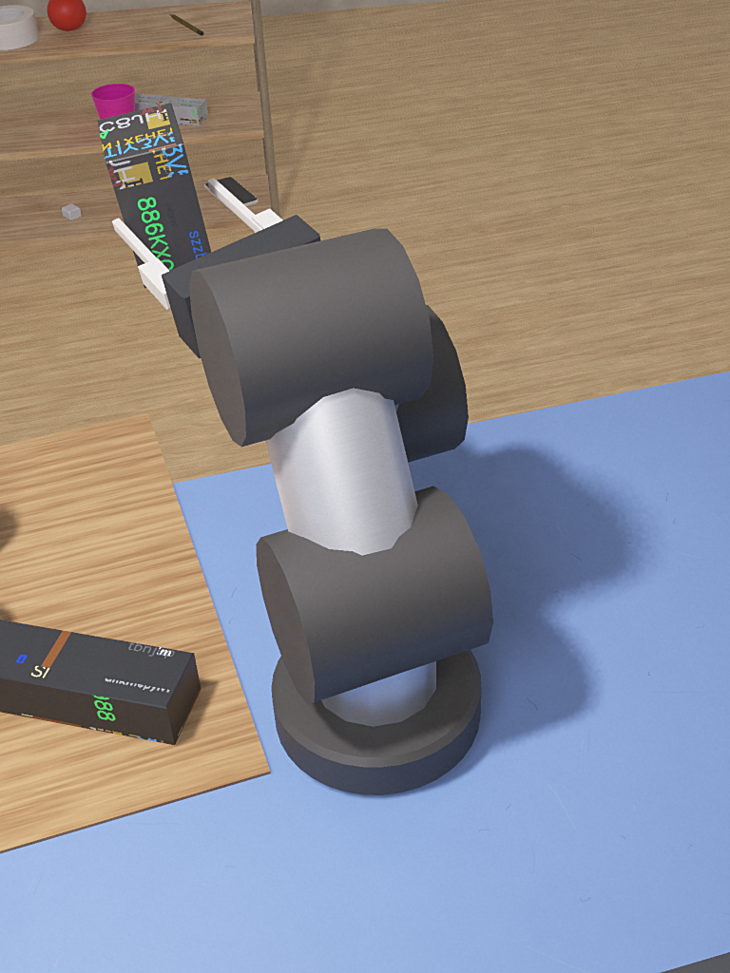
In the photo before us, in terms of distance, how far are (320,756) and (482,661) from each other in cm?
14.7

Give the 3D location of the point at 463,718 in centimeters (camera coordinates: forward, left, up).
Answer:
(73.7, -6.0, -14.1)

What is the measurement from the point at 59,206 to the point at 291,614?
2.23 metres

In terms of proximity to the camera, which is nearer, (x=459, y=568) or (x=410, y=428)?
(x=459, y=568)

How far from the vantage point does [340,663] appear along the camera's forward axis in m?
0.67

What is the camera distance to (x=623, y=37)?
3397 mm

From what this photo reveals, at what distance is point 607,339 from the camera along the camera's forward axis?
2.22 meters

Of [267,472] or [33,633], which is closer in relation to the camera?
[33,633]

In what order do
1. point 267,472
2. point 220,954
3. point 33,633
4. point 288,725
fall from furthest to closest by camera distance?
point 267,472 → point 33,633 → point 288,725 → point 220,954

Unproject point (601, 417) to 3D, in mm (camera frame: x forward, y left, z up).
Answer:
(1022, -198, 58)

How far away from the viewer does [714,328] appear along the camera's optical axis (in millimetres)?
2239

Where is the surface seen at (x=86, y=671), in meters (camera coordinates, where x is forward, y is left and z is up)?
(0.772, 0.176, -0.117)

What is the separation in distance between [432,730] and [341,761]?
5.8 cm

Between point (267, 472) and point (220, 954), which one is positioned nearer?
point (220, 954)

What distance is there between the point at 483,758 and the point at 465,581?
0.14 metres

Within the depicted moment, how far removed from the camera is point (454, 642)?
69.6cm

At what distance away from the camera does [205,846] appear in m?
0.71

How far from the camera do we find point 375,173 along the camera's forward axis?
279.6 cm

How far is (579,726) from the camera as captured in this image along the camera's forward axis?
77.2cm

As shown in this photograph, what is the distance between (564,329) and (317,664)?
1688 millimetres

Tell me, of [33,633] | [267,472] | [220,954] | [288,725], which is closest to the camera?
[220,954]

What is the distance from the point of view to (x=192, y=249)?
1011 millimetres

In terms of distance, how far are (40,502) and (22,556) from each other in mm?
63
